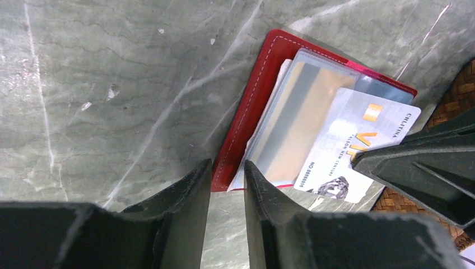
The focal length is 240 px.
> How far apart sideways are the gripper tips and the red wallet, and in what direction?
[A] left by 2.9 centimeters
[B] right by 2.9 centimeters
[B] right by 2.9 centimeters
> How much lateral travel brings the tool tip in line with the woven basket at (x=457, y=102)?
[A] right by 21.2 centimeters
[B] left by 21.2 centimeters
[A] right by 21.2 centimeters
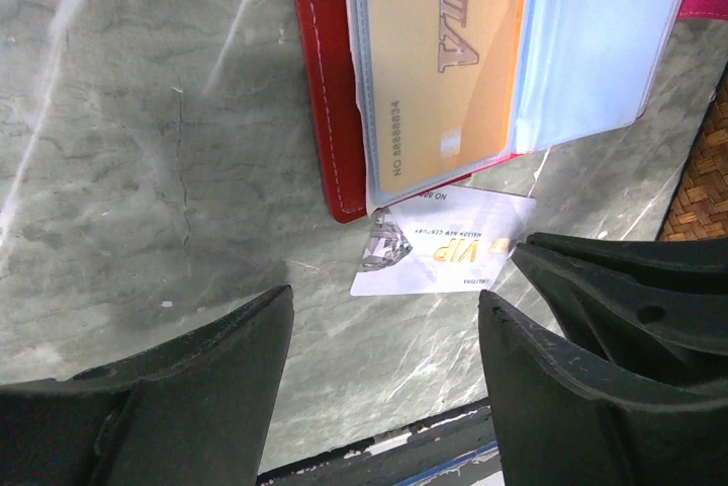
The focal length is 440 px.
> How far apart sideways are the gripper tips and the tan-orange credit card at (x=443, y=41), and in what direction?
Right by 1.7 centimeters
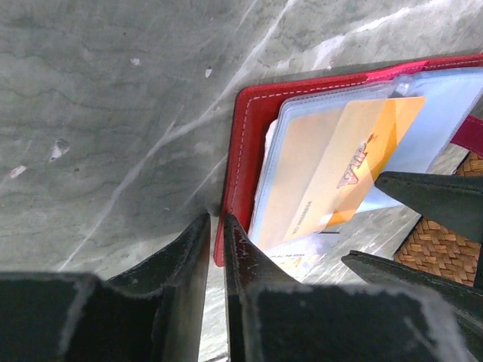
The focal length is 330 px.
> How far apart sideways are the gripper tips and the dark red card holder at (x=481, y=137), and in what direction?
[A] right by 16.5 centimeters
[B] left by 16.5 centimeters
[A] right by 16.5 centimeters
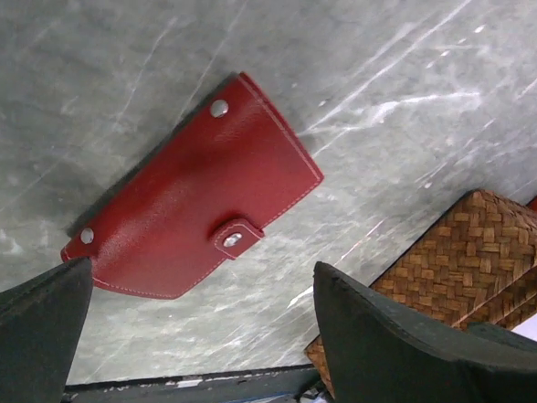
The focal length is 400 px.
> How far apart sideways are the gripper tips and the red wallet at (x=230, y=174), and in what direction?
Right by 1.1 centimeters
